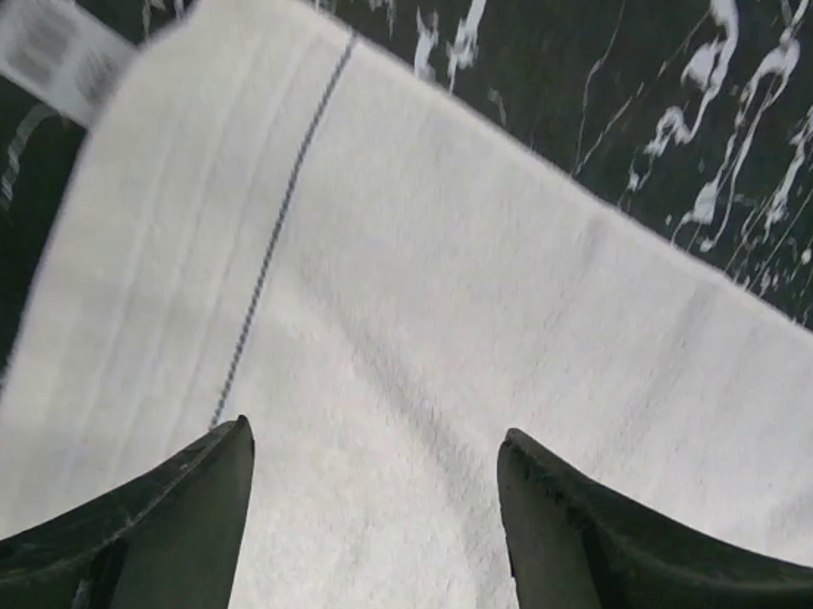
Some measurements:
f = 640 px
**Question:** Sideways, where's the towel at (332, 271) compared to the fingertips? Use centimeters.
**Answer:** 1.7 cm left.

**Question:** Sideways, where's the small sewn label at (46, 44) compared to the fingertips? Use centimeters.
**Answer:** 10.2 cm left.

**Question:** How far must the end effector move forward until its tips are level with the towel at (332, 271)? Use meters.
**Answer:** 0.101 m.

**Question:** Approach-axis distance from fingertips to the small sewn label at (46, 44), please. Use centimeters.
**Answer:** 11.7 cm.

